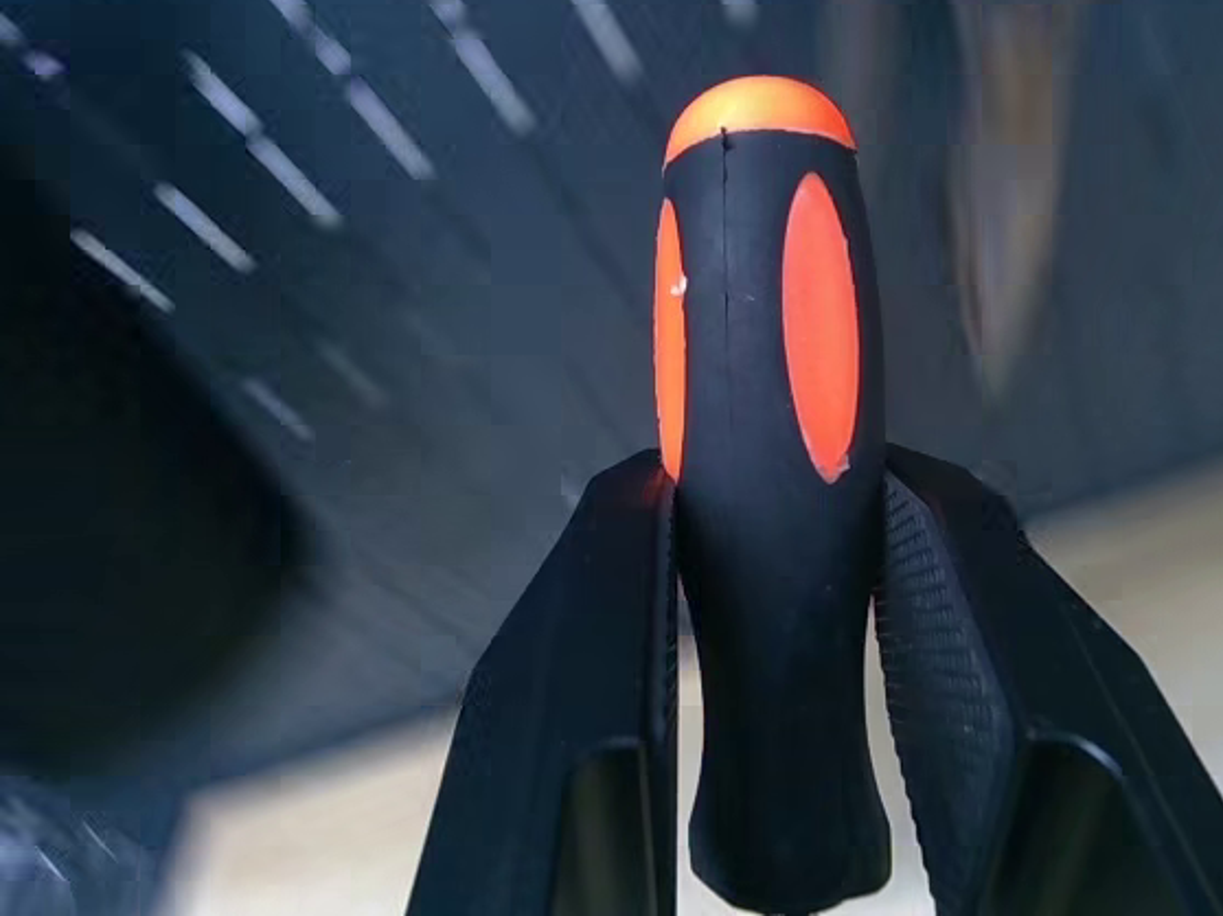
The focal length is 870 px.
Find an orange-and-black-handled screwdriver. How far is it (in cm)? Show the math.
Pixel: (768, 314)
Endpoints: (679, 498), (880, 492)
Apparent span = sqrt((880 - 679)**2 + (498 - 492)**2) = 201 px
Actual span ~ 2.0 cm
Distance from the camera = focal length * actual span / apparent span = 870 * 2.0 / 201 = 8.7 cm
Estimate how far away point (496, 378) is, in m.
0.219
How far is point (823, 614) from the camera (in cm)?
8.2
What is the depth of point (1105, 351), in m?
0.232
